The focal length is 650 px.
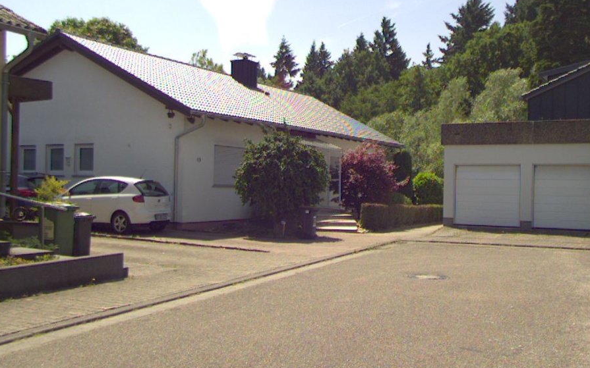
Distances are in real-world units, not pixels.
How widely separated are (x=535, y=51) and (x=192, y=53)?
32.3 m

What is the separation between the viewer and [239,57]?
98.8 feet

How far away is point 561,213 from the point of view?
2155 centimetres

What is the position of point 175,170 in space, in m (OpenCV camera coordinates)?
(-3.72, -0.41, 20.25)

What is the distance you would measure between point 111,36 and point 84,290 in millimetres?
68228

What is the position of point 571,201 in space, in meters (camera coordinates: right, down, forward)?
(9.18, 0.55, 21.40)

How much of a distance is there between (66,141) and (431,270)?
15.9 metres

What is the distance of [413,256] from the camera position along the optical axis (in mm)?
13539

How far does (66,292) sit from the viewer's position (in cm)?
832

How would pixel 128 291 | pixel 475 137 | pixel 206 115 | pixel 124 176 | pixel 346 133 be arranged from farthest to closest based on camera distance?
1. pixel 346 133
2. pixel 475 137
3. pixel 206 115
4. pixel 124 176
5. pixel 128 291

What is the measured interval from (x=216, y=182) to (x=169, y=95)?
11.8 feet

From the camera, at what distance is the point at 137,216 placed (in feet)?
59.6

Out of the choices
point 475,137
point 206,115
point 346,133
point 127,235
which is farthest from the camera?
point 346,133

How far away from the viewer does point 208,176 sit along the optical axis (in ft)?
70.2

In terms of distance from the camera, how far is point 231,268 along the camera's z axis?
1101cm

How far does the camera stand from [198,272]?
10.7 metres

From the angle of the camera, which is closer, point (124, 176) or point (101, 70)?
point (124, 176)

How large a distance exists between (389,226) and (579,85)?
824cm

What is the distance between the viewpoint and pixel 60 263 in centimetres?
904

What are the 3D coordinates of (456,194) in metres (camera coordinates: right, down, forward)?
(5.82, 0.37, 23.38)

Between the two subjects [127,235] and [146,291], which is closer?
[146,291]

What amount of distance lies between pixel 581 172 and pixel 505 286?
1335cm
